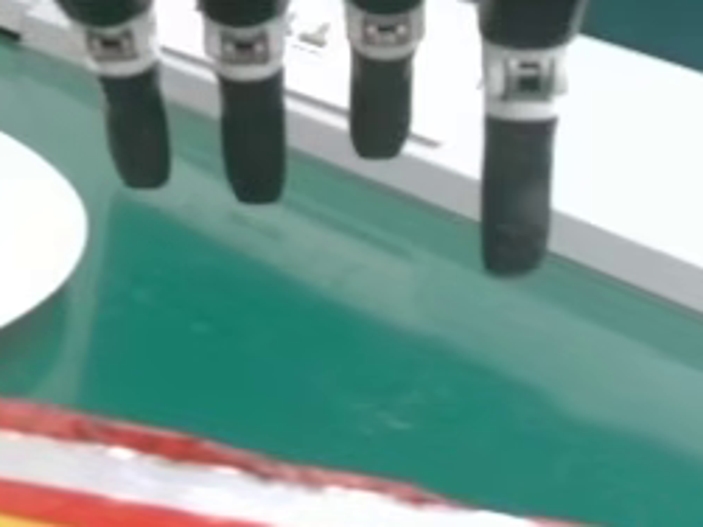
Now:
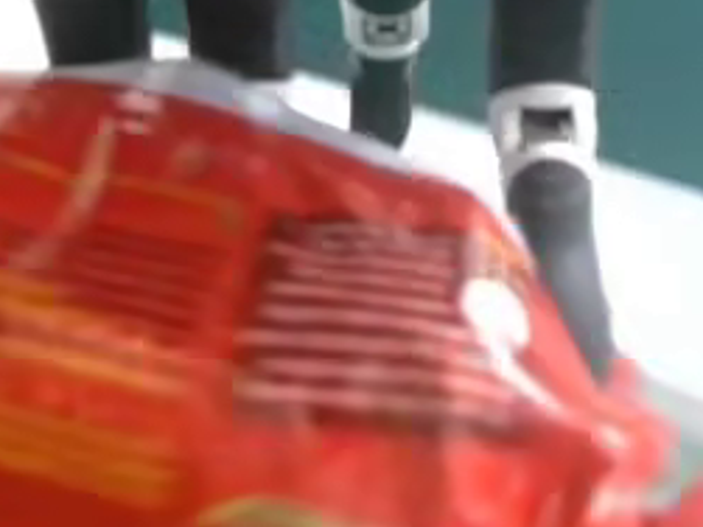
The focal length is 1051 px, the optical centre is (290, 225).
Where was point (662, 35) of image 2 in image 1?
out of view
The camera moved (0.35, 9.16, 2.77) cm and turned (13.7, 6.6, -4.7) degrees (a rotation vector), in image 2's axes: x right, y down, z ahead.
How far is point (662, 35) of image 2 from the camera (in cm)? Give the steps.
Match in image 1: out of view, so can't triangulate
Depth by eye ≈ 49.3 cm
